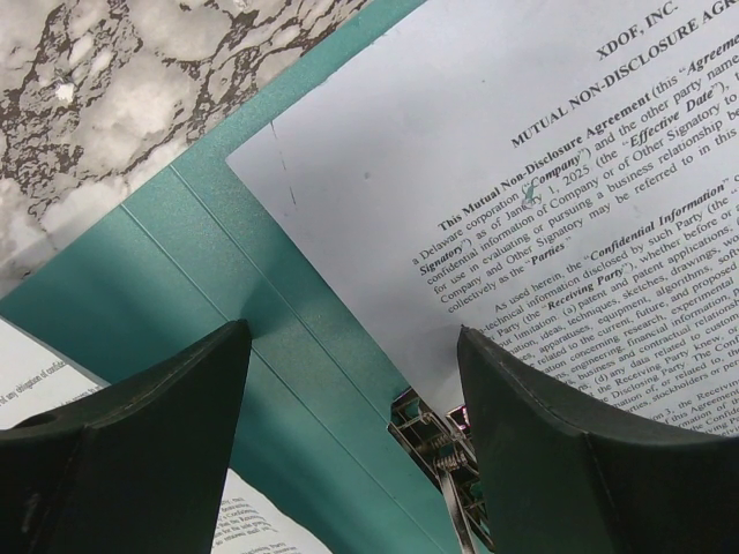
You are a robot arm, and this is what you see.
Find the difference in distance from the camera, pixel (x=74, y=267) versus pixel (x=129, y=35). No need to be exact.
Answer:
0.03 m
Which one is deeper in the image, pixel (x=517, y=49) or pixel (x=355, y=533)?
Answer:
Pixel (x=355, y=533)
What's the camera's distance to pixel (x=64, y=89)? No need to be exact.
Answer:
0.12 m
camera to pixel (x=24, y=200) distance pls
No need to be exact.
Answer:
0.14 m
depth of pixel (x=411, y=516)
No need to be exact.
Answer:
0.19 m
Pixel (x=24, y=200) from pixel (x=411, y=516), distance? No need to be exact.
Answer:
0.18 m
